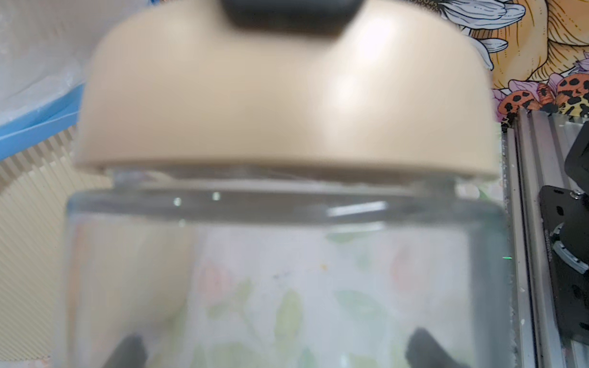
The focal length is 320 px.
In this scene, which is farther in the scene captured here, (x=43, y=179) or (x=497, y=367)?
(x=43, y=179)

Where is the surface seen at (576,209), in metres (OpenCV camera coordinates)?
(0.268, 0.021, 0.321)

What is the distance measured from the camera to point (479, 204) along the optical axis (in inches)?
2.51

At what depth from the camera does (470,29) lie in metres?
0.555

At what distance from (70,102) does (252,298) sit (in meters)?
0.175

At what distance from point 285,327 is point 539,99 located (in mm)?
692

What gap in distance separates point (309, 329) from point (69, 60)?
7.47 inches

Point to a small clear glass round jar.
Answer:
[280, 280]

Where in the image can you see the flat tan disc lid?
(280, 105)

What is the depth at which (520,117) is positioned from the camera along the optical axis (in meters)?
0.569

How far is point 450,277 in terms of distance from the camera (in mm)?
59

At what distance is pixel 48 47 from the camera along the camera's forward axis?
157 mm

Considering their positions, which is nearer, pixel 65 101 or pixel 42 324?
pixel 65 101

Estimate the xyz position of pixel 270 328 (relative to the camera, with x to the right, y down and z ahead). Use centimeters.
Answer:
(-0.4, 2.1, 5.2)

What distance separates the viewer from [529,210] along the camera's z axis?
407 millimetres

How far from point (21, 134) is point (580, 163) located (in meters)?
0.402

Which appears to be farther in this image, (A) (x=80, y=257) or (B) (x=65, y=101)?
(B) (x=65, y=101)

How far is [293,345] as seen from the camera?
52 mm

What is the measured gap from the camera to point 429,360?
0.057m
